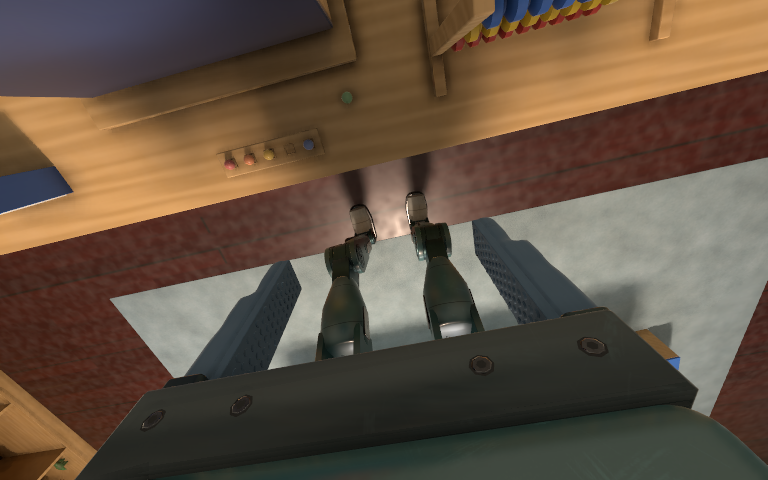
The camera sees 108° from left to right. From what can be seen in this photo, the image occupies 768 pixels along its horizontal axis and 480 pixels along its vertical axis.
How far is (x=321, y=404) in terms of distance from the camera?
2.19 inches

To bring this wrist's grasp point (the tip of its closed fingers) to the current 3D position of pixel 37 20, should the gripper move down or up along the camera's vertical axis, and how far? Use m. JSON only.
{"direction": "up", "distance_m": 0.154}

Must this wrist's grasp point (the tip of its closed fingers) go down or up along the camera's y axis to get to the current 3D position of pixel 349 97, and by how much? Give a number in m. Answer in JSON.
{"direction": "up", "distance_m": 0.214}

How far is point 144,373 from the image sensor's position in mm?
1757

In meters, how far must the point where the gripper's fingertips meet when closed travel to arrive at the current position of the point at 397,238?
1.21

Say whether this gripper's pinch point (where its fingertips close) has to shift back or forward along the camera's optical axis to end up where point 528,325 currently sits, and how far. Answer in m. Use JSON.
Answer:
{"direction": "back", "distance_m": 0.091}

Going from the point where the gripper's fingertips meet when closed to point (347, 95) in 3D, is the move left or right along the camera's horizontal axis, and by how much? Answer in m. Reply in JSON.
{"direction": "left", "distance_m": 0.051}

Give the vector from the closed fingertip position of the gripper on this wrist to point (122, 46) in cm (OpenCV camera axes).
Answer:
(-24.0, -18.7, 10.9)

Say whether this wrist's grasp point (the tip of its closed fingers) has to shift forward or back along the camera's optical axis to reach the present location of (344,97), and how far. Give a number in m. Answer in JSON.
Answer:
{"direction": "forward", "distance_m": 0.255}

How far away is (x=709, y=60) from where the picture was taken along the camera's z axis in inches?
15.93

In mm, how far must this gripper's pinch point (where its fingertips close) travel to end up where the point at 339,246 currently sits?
701

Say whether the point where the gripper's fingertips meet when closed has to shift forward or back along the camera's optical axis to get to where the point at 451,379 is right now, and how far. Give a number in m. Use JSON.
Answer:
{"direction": "back", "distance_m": 0.098}

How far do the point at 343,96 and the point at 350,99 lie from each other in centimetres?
1.1

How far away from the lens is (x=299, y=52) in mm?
383

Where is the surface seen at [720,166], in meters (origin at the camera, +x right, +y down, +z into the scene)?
(1.458, -0.318, 1.228)

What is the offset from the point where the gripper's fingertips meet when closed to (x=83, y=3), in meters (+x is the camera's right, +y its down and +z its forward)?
(-0.192, -0.161, 0.030)

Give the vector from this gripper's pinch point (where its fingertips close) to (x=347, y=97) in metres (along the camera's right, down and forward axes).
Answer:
(-0.051, -0.214, 0.255)

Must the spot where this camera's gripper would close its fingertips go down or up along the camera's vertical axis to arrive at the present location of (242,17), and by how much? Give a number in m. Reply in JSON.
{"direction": "up", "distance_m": 0.218}
